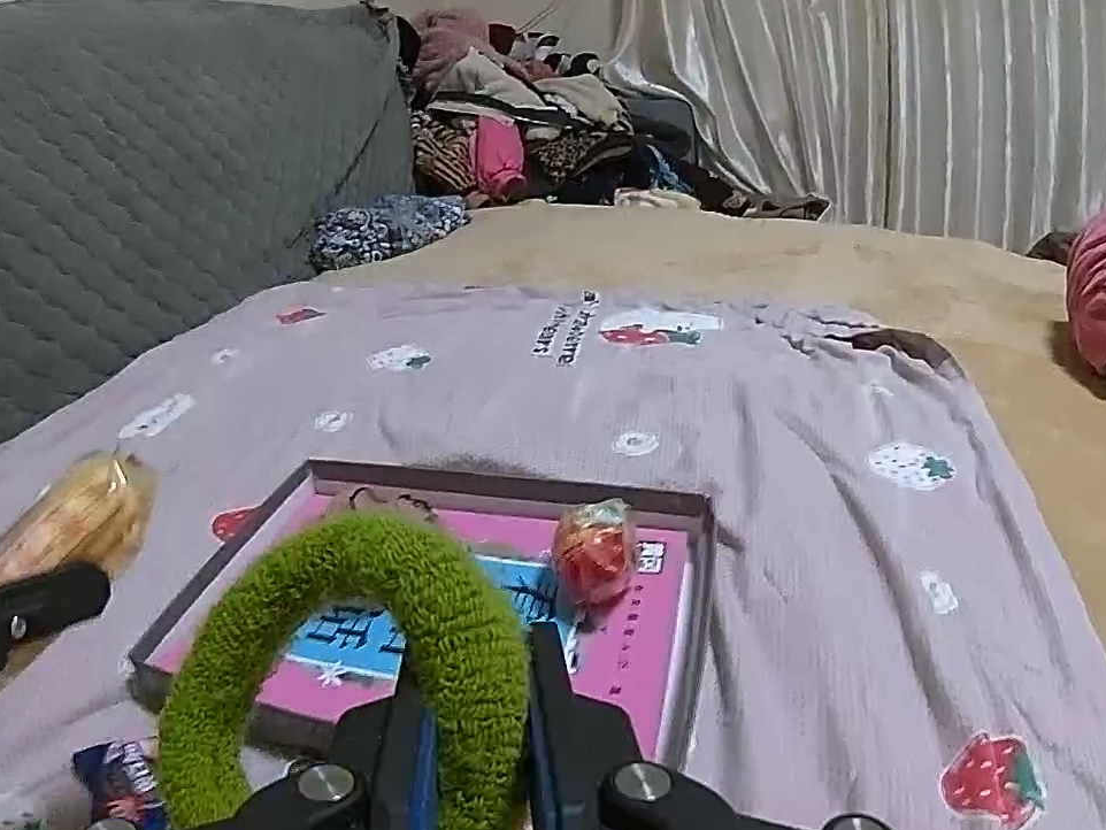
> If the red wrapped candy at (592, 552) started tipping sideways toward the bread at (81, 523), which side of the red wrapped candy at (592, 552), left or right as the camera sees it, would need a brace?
left
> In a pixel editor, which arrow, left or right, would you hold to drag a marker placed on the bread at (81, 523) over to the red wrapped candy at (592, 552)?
right
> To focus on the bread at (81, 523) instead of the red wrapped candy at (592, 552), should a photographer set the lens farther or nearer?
nearer
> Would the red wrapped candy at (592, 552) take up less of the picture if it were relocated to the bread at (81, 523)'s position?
no
